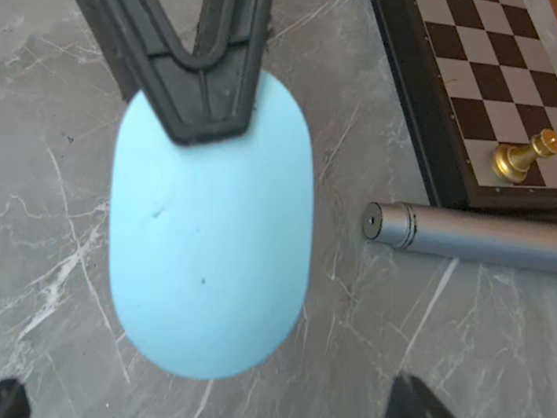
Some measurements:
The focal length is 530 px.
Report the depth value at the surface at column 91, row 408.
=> Approx. 11.5 inches
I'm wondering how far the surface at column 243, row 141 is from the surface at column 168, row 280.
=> Approx. 1.1 inches
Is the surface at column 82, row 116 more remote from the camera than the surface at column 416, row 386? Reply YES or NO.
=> YES
